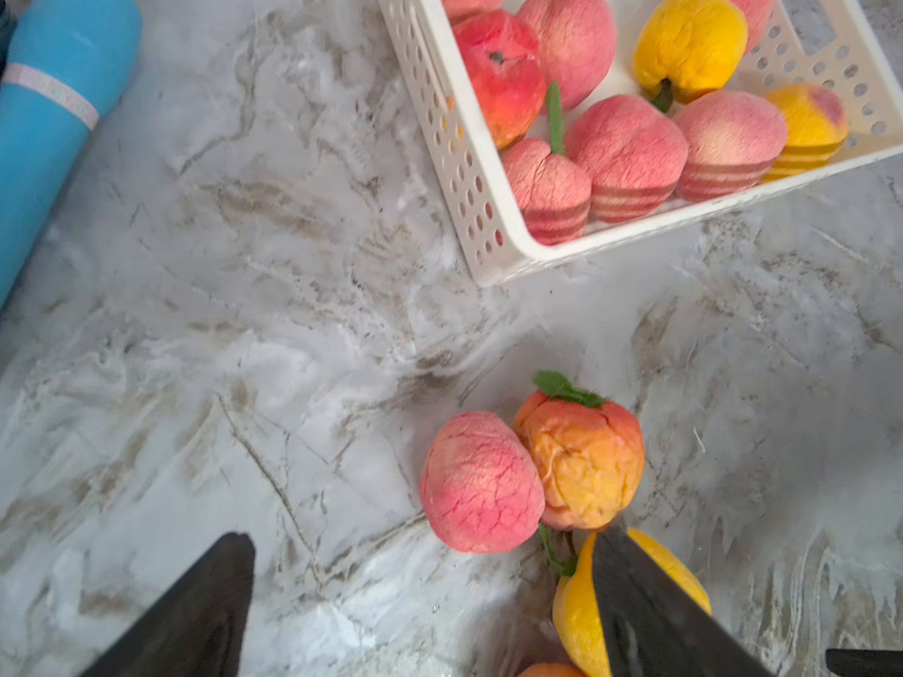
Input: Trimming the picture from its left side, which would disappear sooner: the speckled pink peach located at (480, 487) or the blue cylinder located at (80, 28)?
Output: The blue cylinder.
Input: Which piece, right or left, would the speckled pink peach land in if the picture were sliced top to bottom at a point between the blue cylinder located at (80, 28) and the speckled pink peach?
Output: Right.
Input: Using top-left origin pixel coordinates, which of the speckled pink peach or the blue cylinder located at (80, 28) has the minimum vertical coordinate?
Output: The blue cylinder.
